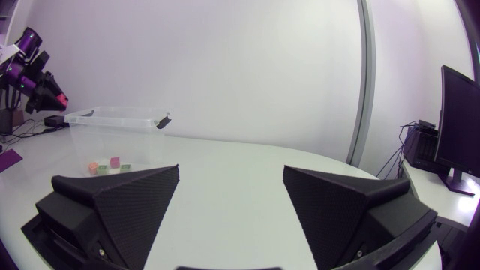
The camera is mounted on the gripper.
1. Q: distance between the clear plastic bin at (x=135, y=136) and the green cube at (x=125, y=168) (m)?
About 0.098 m.
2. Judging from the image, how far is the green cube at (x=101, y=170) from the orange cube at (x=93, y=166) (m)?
About 0.031 m.
